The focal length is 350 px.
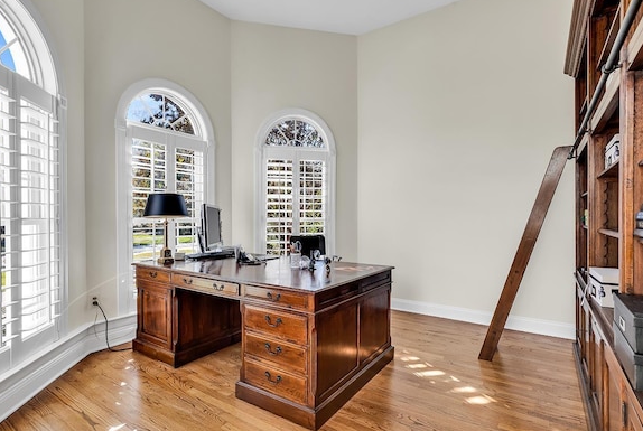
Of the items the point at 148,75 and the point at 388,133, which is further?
the point at 388,133

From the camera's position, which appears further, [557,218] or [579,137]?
[557,218]

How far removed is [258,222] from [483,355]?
3.04 metres

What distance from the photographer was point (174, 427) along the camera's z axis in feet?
6.82

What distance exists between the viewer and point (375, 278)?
2735 mm

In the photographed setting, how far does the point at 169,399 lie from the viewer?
240cm

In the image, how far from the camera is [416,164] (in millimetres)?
4514

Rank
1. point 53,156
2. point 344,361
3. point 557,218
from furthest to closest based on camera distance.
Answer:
point 557,218 → point 53,156 → point 344,361

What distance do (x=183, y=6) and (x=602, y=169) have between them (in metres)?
4.44

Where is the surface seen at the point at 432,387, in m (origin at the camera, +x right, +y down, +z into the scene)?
(0.83, 1.28, 2.51)

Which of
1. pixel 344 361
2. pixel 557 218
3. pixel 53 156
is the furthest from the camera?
pixel 557 218

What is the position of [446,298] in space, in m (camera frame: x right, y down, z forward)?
(1.55, 1.03, 4.23)

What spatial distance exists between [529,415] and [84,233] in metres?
3.78

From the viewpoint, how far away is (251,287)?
235 centimetres

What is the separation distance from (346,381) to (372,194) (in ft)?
9.77

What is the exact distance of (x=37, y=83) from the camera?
274 centimetres

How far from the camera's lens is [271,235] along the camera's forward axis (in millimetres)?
4704

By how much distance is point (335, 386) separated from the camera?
226 cm

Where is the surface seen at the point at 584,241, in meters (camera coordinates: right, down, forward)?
(2.21, 0.22, 2.86)

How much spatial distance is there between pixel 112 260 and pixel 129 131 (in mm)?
1295

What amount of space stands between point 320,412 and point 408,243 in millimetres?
2865

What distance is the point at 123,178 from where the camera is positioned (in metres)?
3.49

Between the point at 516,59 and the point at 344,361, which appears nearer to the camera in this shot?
the point at 344,361
